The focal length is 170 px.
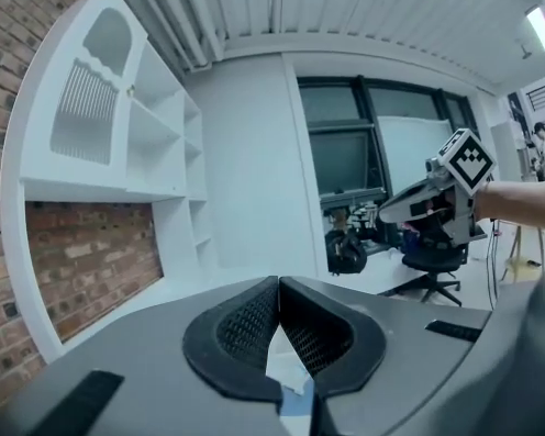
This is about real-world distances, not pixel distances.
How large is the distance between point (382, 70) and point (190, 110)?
2.358 metres

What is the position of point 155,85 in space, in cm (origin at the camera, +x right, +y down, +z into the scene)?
(-65.4, -70.5, 62.7)

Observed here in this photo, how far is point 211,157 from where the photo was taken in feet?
4.375

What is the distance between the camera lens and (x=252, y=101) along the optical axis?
1.315 meters

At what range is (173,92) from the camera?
72.5cm

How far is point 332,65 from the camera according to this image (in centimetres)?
136.5

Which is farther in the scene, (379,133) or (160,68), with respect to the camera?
(379,133)

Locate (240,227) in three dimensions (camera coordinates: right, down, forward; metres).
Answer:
(-0.271, 0.086, 1.391)

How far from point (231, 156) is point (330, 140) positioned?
1.161 metres

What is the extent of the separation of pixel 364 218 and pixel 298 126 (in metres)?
1.345

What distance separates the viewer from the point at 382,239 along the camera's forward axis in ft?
6.258

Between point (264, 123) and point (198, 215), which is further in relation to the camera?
point (264, 123)

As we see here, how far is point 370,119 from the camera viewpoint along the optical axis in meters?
1.616

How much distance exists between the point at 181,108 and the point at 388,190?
2.098m

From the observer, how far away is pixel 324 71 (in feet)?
4.872

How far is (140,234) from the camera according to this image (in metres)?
0.782

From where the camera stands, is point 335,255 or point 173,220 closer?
point 173,220

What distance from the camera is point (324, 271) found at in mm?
1485

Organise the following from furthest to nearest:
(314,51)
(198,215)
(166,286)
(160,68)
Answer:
(314,51) > (198,215) > (166,286) > (160,68)

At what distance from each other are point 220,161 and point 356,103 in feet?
6.162

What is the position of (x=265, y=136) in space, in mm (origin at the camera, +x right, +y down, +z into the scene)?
(-65, -713, 1349)

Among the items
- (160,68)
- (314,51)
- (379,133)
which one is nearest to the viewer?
(160,68)

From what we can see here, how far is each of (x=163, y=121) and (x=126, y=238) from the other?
596 millimetres
